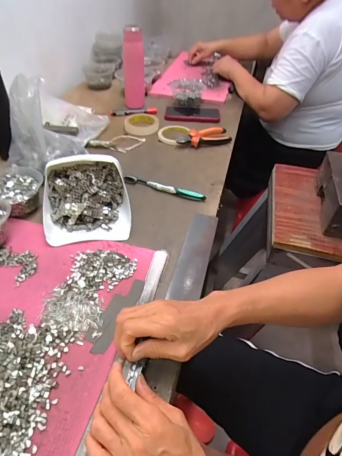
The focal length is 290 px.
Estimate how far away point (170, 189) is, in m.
0.616
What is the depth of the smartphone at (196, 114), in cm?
90.3
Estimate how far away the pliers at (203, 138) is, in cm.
77.0
